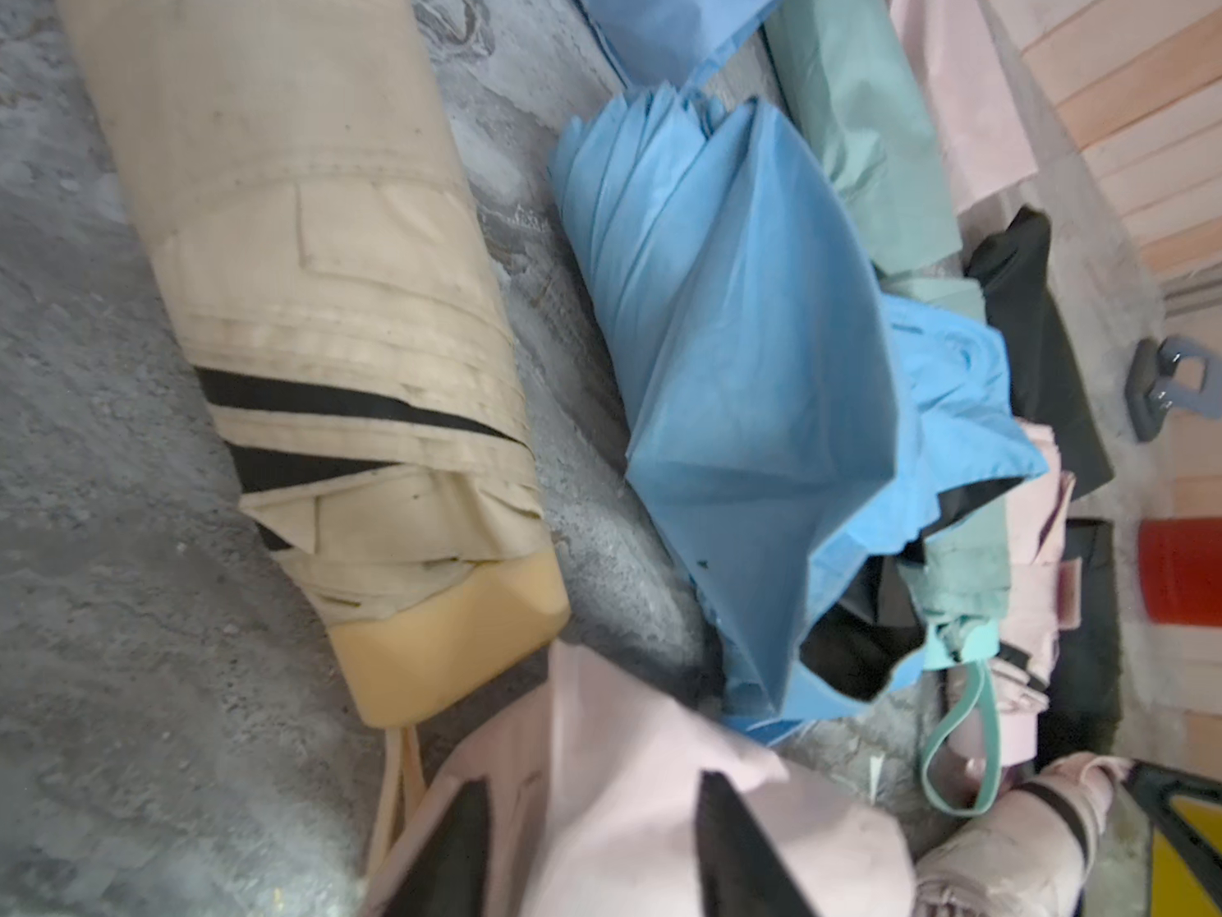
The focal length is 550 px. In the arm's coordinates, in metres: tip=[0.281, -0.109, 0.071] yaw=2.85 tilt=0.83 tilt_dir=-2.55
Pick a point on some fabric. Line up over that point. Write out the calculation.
Fabric: at (265, 92)
Going straight down, the gripper lands at: (465, 721)
Error right in the picture ≈ -0.055 m
Error up in the picture ≈ 0.109 m
Picture right, in the arm's axes = (cos(yaw), sin(yaw)) = (cos(2.85), sin(2.85)) = (-0.958, 0.287)
Picture up, in the arm's axes = (-sin(yaw), cos(yaw)) = (-0.287, -0.958)
Move = error right · picture right + error up · picture up = -0.055 · (-0.958, 0.287) + 0.109 · (-0.287, -0.958) = (0.021, -0.120) m
Goal = tip + move = (0.281, -0.109) + (0.021, -0.120) = (0.302, -0.229) m
Distance to move = √(0.021² + (-0.120)²) = 0.122 m
Lined up before the move (within 0.02 m)? 0.122 ≥ 0.02, so no
